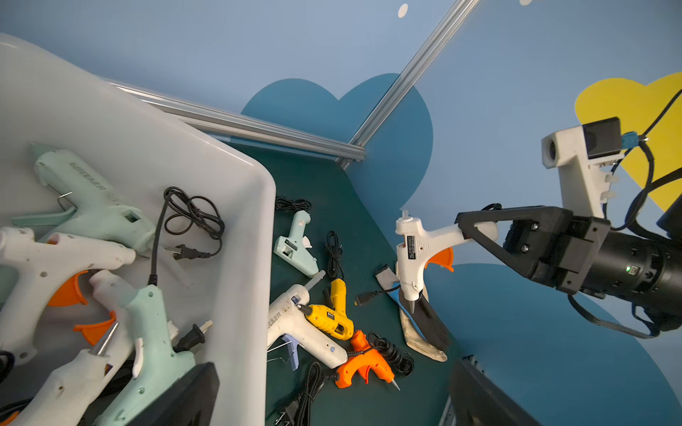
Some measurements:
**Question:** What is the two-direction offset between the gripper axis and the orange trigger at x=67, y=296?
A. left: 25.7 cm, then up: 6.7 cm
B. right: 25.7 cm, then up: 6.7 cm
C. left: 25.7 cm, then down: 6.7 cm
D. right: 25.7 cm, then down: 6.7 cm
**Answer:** C

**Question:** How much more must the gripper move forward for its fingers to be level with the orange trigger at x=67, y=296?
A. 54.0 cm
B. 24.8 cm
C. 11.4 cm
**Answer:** C

